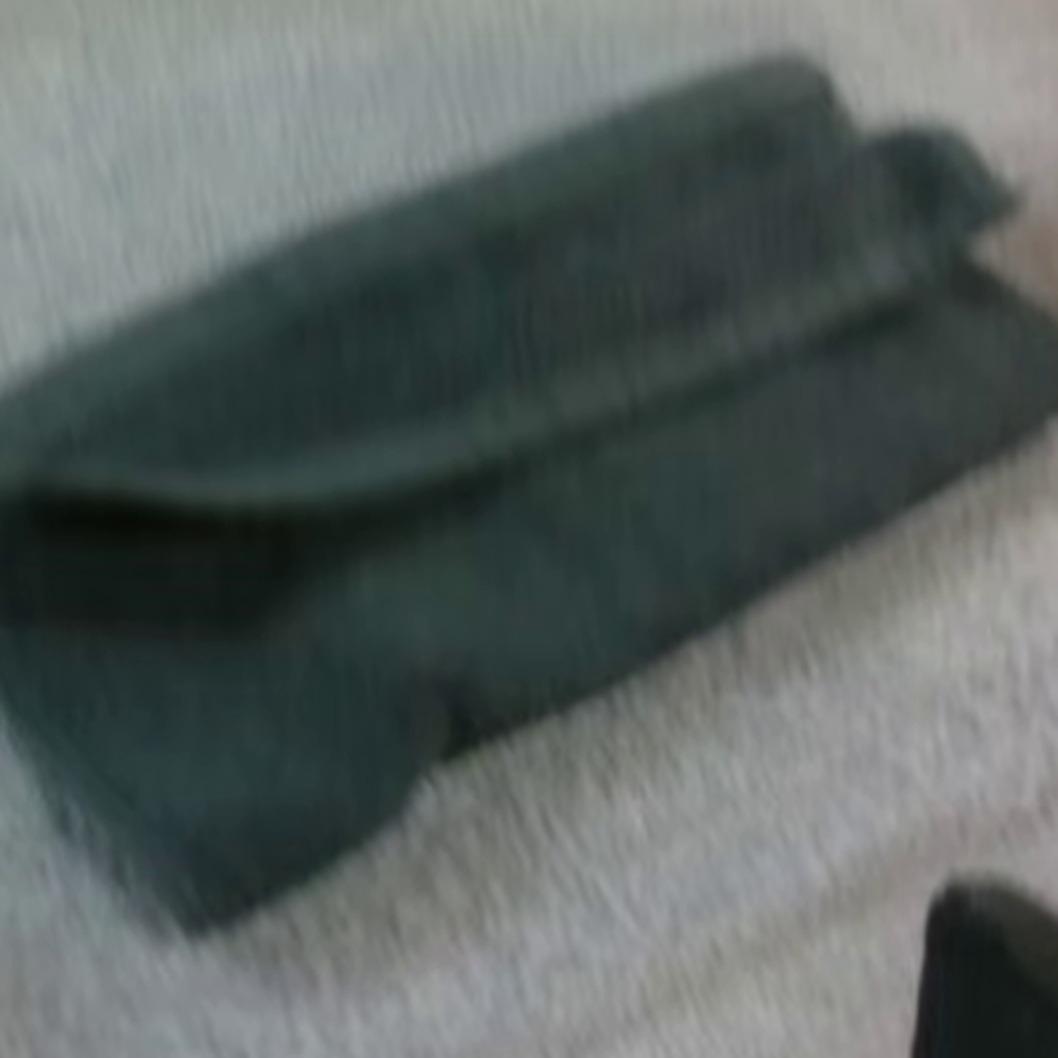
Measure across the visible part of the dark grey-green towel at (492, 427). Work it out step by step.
True span: about 12.8 cm
Edges: (375, 212), (626, 672)
Span in pixels = sqrt((626 - 375)^2 + (672 - 212)^2) = 524 px
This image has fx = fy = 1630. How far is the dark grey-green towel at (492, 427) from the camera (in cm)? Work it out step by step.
Depth = focal length * true span / span in pixels = 1630 * 12.8 / 524 = 39.8 cm
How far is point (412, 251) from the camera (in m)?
0.401
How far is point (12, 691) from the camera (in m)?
0.335
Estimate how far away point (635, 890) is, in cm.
36.2
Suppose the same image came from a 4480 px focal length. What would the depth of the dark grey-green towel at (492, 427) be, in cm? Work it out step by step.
Depth = focal length * true span / span in pixels = 4480 * 12.8 / 524 = 109.4 cm
